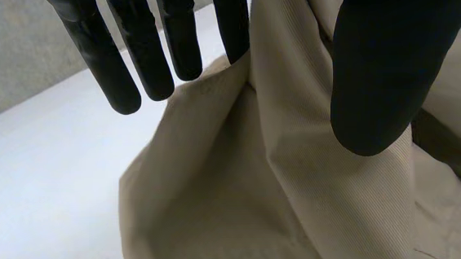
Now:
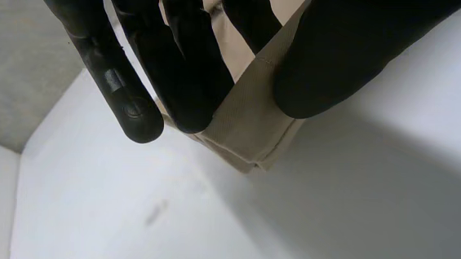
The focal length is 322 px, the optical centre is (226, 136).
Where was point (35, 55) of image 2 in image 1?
[15, 53]
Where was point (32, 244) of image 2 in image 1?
out of view
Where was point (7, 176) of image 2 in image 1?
out of view
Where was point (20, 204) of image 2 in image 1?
out of view
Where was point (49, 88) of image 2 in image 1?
[15, 88]
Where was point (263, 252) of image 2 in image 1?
out of view
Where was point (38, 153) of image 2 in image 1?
out of view
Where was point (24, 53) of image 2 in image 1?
[4, 47]
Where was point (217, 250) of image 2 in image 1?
out of view
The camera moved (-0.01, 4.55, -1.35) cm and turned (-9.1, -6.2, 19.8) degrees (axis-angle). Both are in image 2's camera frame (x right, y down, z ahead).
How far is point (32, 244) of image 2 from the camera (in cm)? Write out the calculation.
Same point in image 1: out of view, so can't triangulate
Depth ~ 41.7 cm
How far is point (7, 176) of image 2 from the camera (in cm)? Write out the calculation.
Same point in image 1: out of view, so can't triangulate
Depth ~ 62.7 cm
